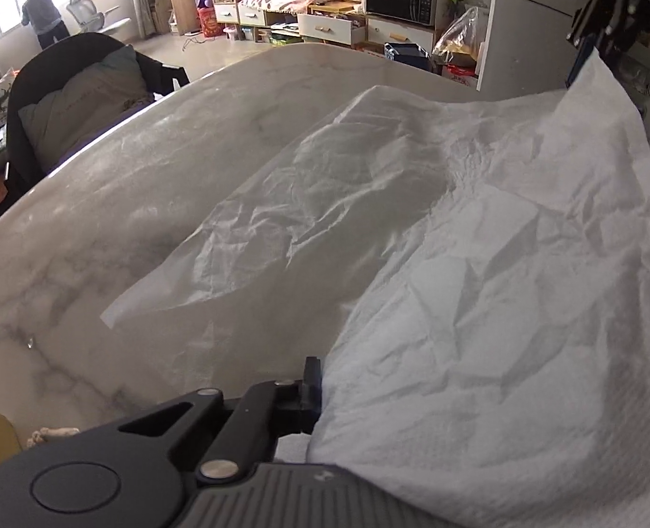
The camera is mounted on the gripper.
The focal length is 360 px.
In three-dimensional space, how far apart are point (509, 52) and point (392, 259)?
The Euclidean distance from point (509, 52) to point (392, 259) measures 164.6 cm.
Which is more close to camera, point (79, 74) or point (173, 96)?
Depth-wise, of point (79, 74) and point (173, 96), the nearer is point (173, 96).
Between point (79, 74) and point (357, 295), how far is it?
In the real scene, point (357, 295) and point (79, 74) are separated by 101.7 cm, point to point.
the depth at point (365, 33)?
The distance between the lens and point (365, 33) is 198.7 cm.
Estimate how far point (173, 96) lies from point (365, 33) in the physical scene.
Straight-line distance, point (365, 33) to point (173, 96): 213.4 cm.
